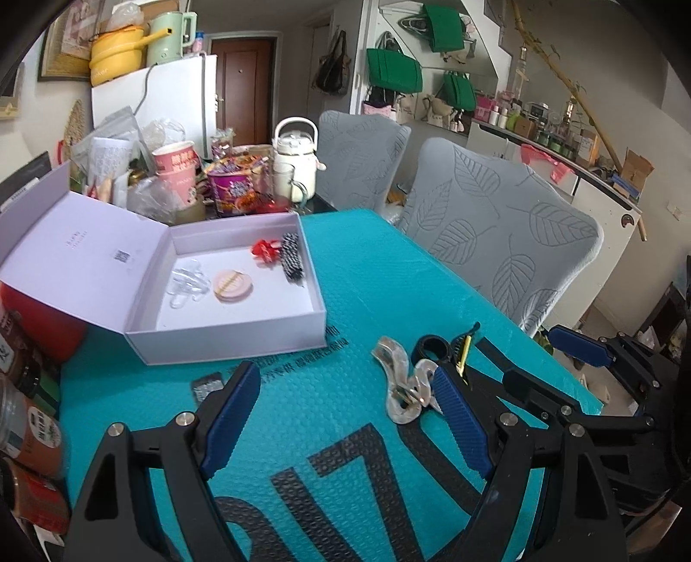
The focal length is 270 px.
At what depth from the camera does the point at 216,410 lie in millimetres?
77

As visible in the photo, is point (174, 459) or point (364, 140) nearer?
point (174, 459)

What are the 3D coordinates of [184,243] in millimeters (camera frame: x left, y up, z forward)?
(268, 83, 381)

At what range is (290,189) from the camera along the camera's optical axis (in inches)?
18.55

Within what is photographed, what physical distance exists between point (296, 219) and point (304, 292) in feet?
0.444

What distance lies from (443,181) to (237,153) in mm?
716

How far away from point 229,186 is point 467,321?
0.498m

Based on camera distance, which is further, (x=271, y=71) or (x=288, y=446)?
(x=271, y=71)

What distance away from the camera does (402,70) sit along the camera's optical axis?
53.19 inches

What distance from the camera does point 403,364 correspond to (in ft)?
0.823

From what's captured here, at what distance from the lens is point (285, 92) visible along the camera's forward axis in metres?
2.707

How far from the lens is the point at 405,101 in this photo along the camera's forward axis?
1.667 meters

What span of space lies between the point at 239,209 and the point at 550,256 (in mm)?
639

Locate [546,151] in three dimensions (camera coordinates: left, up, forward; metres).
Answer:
(-1.087, 0.758, 0.956)

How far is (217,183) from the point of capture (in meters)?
0.467

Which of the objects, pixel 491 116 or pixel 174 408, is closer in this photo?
pixel 174 408

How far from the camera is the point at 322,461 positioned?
20.2 cm
